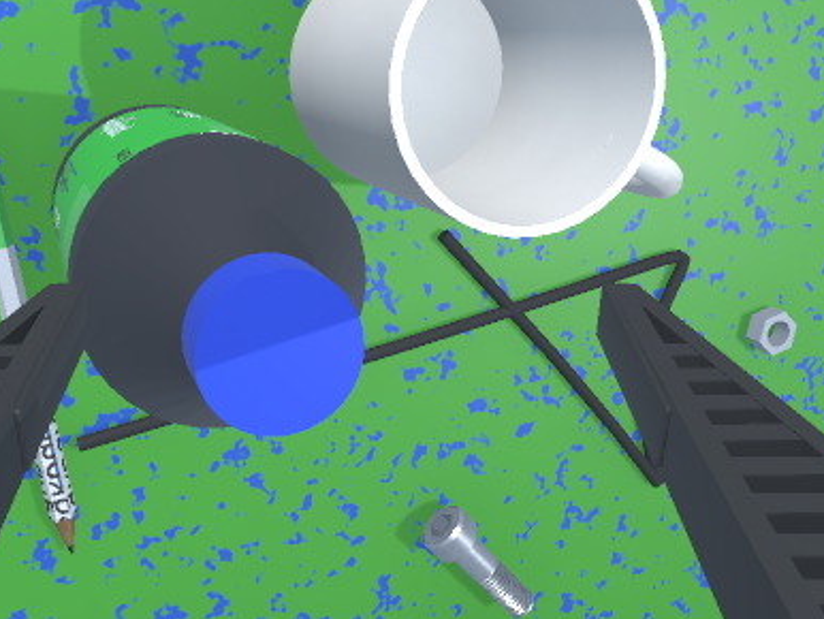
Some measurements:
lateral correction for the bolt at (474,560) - Right
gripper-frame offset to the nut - 175 mm to the right; 131 mm down; 212 mm forward
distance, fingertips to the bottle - 37 mm
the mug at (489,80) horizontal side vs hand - Right
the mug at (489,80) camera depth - 343 mm
